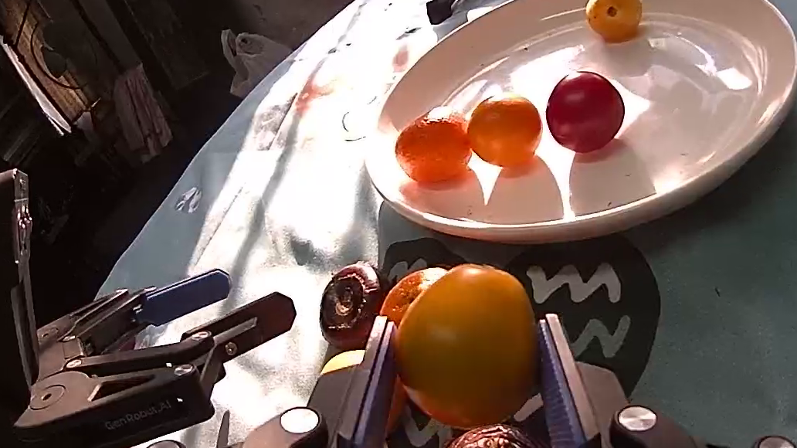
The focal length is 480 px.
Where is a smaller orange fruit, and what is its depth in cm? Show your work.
Position in the image: (504, 126)
Edges: (468, 130), (541, 130)
Size in pixels = 541 − 468 = 73 px
Actual size ≈ 3.7 cm
Depth = focal length × actual size / size in pixels = 480 × 3.7 / 73 = 24.3 cm
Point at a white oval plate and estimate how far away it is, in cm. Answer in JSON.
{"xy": [706, 81], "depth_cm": 23.6}
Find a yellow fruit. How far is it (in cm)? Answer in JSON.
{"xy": [466, 342], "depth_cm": 10.4}
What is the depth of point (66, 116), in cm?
247.4
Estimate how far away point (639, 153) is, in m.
0.22
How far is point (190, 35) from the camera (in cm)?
141.6
